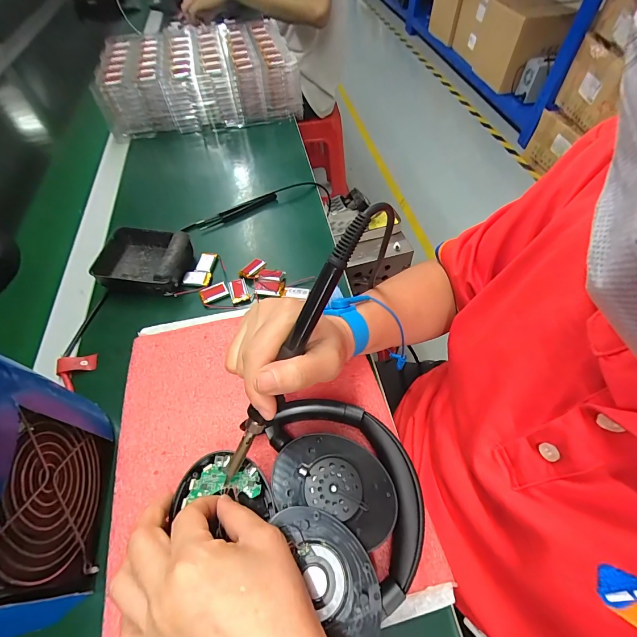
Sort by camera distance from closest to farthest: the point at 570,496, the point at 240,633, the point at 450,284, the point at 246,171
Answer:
the point at 240,633 < the point at 570,496 < the point at 450,284 < the point at 246,171

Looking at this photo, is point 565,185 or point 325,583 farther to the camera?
point 565,185

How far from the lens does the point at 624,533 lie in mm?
167

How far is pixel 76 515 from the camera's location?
23.9 centimetres

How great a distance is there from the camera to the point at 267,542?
0.624ft

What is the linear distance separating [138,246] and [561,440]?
0.466 metres

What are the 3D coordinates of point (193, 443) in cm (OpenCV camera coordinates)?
(-10.7, 10.7, 28.3)

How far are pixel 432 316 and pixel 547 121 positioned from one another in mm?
1838

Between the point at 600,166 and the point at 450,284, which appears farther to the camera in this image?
the point at 450,284

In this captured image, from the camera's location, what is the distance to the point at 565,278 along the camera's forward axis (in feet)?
0.722

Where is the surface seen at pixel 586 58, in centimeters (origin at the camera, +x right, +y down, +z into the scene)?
(117.8, -114.4, 145.4)

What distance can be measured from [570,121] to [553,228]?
186.7 centimetres

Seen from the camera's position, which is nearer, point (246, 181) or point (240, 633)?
point (240, 633)

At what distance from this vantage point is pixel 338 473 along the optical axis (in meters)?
0.240

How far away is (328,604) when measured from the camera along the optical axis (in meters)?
0.198

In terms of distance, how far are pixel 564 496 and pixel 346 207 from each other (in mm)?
527

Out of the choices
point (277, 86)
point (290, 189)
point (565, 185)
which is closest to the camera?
point (565, 185)

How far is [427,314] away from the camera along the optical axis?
335 mm

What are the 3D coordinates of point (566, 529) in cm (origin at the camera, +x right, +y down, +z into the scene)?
(14.5, 12.4, 19.4)

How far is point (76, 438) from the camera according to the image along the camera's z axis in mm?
257

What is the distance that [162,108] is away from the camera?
545mm

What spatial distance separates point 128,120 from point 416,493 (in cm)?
70.0

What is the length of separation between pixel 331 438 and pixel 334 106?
1.312 meters
